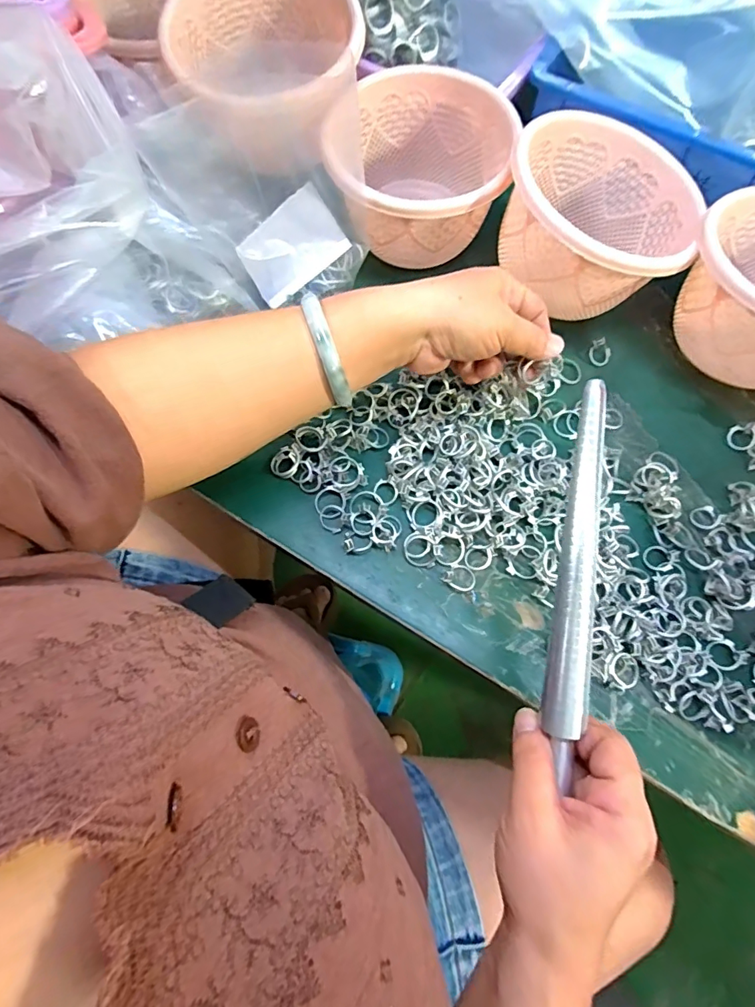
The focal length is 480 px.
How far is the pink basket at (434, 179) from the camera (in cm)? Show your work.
Edge pixels: (421, 65), (421, 269)
Real size ≈ 16.8 cm
Apparent size = 269 - 65 = 204 px
Distance from the camera = focal length * real size / apparent size = 480 * 16.8 / 204 = 39.5 cm
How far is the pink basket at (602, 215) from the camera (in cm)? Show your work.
Edge pixels: (581, 110), (581, 321)
Real size ≈ 16.2 cm
Apparent size = 321 - 110 = 211 px
Distance from the camera = focal length * real size / apparent size = 480 * 16.2 / 211 = 36.9 cm
